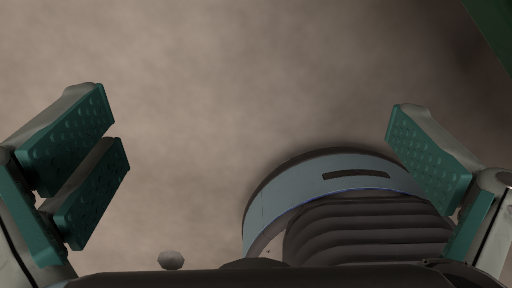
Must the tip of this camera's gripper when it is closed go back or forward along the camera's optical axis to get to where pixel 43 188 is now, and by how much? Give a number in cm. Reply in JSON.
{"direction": "back", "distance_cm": 4.5}

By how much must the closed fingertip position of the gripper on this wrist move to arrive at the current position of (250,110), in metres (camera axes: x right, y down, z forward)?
(-0.012, -0.074, 0.597)

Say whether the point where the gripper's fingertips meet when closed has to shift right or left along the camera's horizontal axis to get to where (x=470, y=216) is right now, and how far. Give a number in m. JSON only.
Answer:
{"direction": "right", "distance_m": 0.056}

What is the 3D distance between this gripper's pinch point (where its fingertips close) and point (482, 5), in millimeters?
422

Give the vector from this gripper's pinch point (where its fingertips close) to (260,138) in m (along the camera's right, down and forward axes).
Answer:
(0.013, -0.006, 0.634)

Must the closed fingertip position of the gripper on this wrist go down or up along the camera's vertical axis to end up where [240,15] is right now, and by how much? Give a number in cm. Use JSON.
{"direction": "up", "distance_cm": 26.5}

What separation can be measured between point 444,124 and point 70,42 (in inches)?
35.92

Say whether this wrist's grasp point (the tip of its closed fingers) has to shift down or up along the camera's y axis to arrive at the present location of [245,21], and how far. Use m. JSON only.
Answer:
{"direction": "up", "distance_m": 0.255}

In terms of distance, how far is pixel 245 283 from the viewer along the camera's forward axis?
0.86 inches

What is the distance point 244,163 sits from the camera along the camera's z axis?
800 mm

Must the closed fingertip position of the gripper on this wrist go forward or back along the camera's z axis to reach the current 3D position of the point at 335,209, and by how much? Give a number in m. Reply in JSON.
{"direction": "forward", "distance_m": 0.402}

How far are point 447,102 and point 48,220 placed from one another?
841mm

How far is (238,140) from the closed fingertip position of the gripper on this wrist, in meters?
0.64

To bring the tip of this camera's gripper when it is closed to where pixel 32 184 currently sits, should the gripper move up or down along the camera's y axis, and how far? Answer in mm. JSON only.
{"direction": "down", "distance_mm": 21}

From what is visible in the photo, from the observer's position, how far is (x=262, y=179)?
0.82m

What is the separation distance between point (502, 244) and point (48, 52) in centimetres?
81.8

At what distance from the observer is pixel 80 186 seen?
107 mm

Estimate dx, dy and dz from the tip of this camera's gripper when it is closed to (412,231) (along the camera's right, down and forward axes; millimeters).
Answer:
(255, 150, 346)

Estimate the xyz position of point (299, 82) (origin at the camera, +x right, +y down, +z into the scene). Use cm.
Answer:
(10.3, -14.5, 69.9)

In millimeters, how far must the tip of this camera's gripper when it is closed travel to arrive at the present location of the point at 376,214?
473
